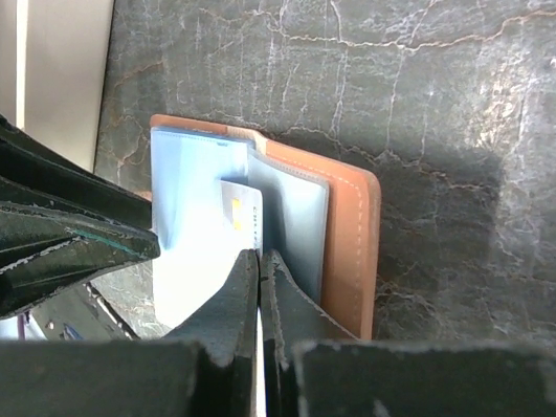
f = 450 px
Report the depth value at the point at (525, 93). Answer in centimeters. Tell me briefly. From the lens, the point at (525, 93) is about 10.5 centimeters away.
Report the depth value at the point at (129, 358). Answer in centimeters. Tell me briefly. From the lens, the point at (129, 358) is about 3.3 centimeters away.
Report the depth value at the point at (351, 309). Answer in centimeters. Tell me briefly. From the lens, the point at (351, 309) is about 13.5 centimeters away.
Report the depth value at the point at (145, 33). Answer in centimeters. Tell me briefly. From the lens, the point at (145, 33) is about 22.3 centimeters away.
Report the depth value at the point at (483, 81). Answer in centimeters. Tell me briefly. From the lens, the point at (483, 81) is about 11.1 centimeters away.
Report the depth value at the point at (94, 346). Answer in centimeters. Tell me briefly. From the lens, the point at (94, 346) is about 3.4 centimeters away.
